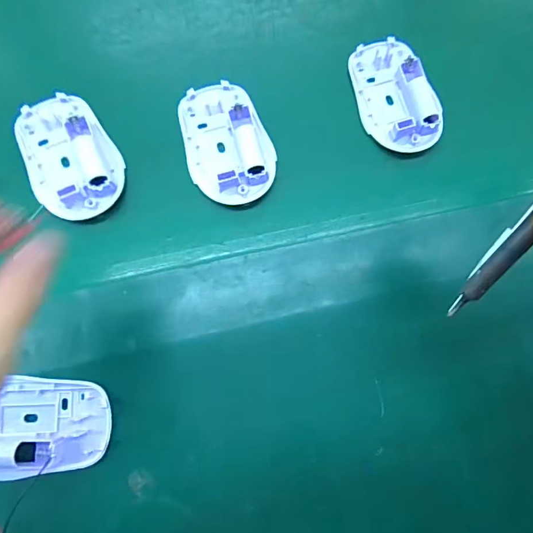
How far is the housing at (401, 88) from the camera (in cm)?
32.0
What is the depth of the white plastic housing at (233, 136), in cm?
30.4
